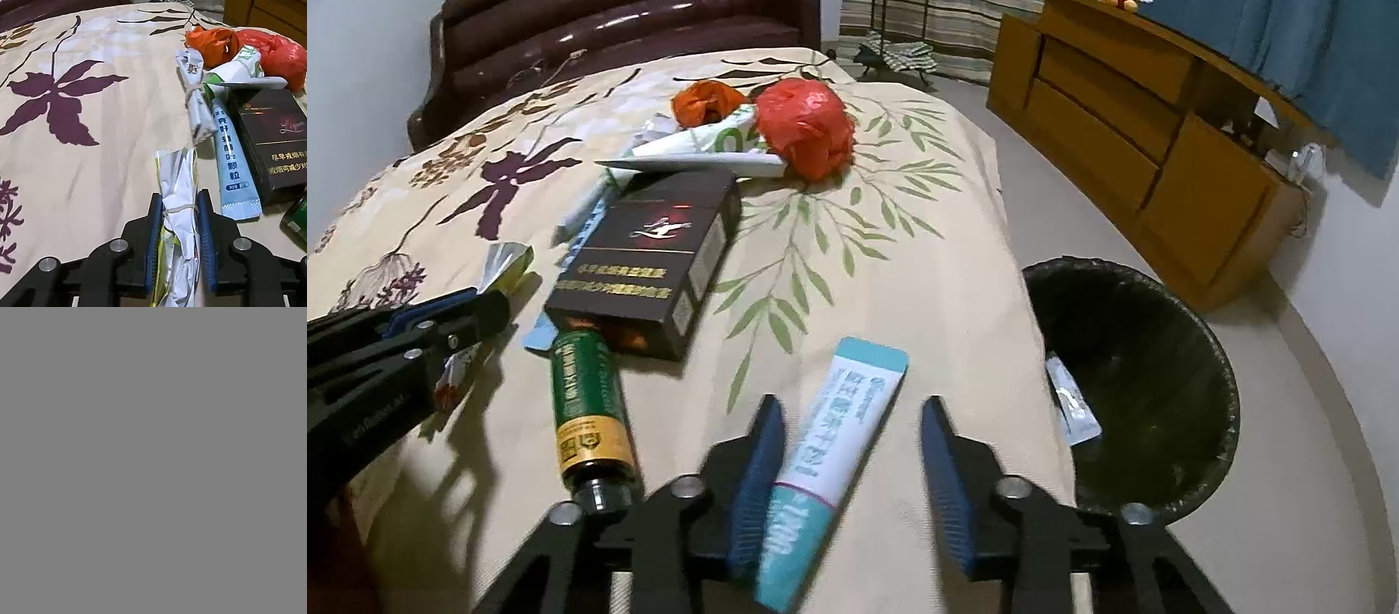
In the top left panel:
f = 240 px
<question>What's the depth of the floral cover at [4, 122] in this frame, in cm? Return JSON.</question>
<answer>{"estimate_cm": 18.0}</answer>
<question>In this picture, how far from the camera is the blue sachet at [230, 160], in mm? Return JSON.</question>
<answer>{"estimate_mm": 140}</answer>
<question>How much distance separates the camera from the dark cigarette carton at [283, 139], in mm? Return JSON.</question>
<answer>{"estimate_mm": 134}</answer>
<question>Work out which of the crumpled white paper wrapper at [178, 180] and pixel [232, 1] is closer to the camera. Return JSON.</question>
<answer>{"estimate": "crumpled white paper wrapper at [178, 180]"}</answer>
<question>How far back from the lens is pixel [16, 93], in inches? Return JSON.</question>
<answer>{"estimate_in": 8.1}</answer>
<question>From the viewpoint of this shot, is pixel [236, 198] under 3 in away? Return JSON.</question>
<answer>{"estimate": false}</answer>
